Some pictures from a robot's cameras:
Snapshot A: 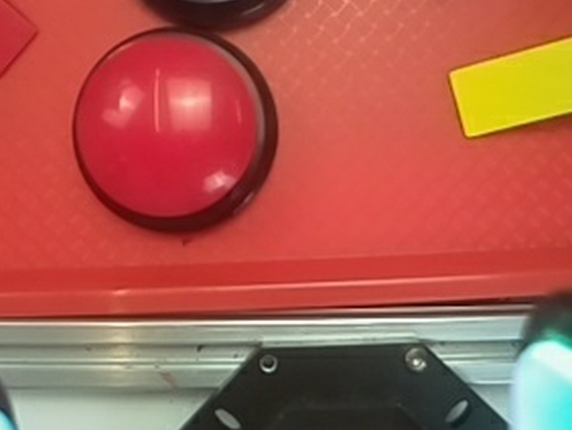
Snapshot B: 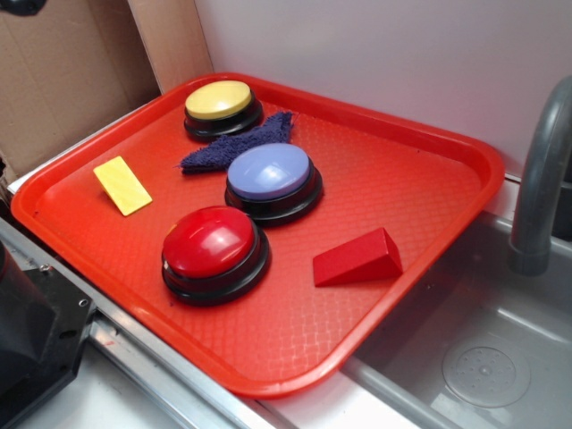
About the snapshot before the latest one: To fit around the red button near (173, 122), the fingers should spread 3.1 in.
